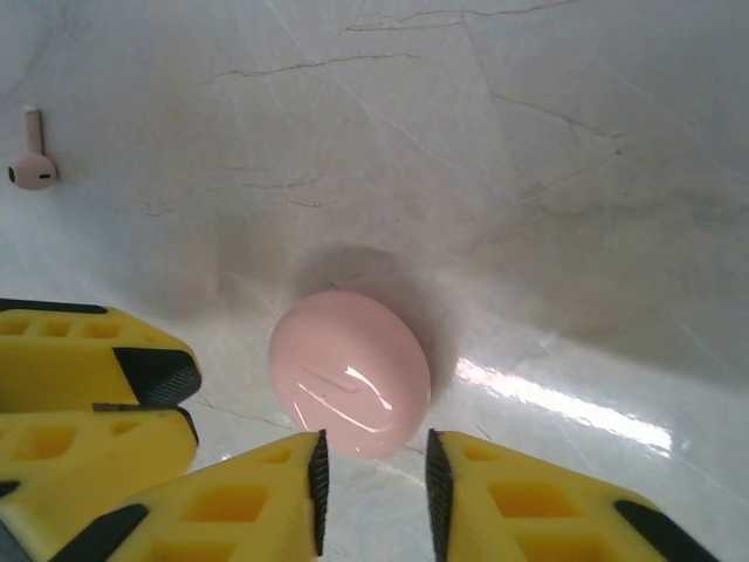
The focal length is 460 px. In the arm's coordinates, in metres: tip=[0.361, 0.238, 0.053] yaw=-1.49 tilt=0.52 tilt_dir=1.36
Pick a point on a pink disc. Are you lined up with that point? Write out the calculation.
Pink disc: pixel (349, 369)
Spot straight below the gripper: (431, 387)
Offset right in the image ≈ -0.019 m
Offset up in the image ≈ 0.004 m
Image right, in the arm's axes = (cos(yaw), sin(yaw)) = (cos(-1.49), sin(-1.49)) = (0.081, -0.997)
Image up, in the arm's axes = (-sin(yaw), cos(yaw)) = (0.997, 0.081)
Move = offset right · image right + offset up · image up = -0.019 · (0.081, -0.997) + 0.004 · (0.997, 0.081) = (0.002, 0.019) m
Goal = tip + move = (0.361, 0.238) + (0.002, 0.019) = (0.363, 0.257) m
Distance to move = √(0.002² + 0.019²) = 0.019 m
Lined up (within 0.02 m)? 0.019 < 0.02, so yes
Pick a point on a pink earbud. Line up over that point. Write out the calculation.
Pink earbud: pixel (32, 170)
Spot straight below the gripper: (431, 387)
Offset right in the image ≈ -0.175 m
Offset up in the image ≈ 0.049 m
Image right, in the arm's axes = (cos(yaw), sin(yaw)) = (cos(-1.49), sin(-1.49)) = (0.081, -0.997)
Image up, in the arm's axes = (-sin(yaw), cos(yaw)) = (0.997, 0.081)
Move = offset right · image right + offset up · image up = -0.175 · (0.081, -0.997) + 0.049 · (0.997, 0.081) = (0.035, 0.178) m
Goal = tip + move = (0.361, 0.238) + (0.035, 0.178) = (0.396, 0.416) m
Distance to move = √(0.035² + 0.178²) = 0.181 m
Lined up before the move (within 0.02 m)? 0.181 ≥ 0.02, so no
